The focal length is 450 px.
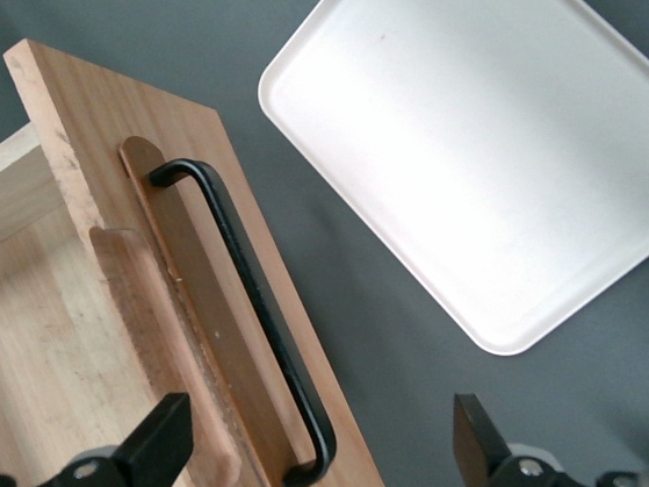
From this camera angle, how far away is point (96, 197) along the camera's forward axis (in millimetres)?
192

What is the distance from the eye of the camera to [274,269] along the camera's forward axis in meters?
0.305

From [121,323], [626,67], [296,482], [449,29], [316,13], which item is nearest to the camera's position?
[121,323]

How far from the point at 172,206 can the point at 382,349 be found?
0.315m

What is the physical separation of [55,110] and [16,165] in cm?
8.5

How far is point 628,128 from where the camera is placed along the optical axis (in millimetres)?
377

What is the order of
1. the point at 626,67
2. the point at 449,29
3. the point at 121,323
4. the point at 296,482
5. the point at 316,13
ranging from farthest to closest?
the point at 316,13, the point at 449,29, the point at 626,67, the point at 296,482, the point at 121,323

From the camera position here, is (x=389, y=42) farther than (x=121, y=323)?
Yes

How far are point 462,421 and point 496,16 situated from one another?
40.4cm

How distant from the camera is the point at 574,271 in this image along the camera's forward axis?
15.85 inches

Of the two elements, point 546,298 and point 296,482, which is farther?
point 546,298

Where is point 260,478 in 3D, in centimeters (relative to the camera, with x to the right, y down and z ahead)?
(-2.9, 10.8, 20.5)

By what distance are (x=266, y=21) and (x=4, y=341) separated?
0.390 meters

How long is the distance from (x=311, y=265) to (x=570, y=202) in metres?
0.266

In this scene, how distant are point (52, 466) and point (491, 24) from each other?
529 millimetres

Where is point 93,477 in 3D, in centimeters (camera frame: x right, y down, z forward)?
(-5.0, 5.1, 9.8)

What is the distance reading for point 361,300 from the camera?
0.480 metres

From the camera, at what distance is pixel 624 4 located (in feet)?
1.221

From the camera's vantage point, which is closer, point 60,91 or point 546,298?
point 60,91

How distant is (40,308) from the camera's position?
0.342m

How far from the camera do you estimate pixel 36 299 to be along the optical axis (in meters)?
0.342

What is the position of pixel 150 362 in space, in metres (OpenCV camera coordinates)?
(-0.074, 0.050, 0.192)

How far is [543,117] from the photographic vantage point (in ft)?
1.313
